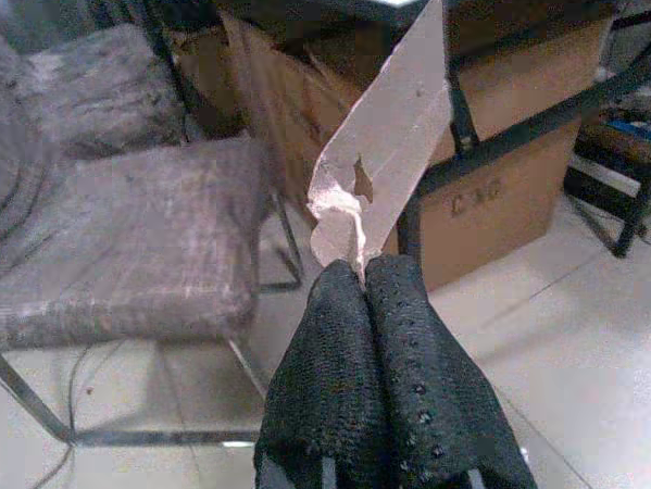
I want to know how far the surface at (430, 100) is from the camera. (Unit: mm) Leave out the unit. 130
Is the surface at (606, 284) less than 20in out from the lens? no
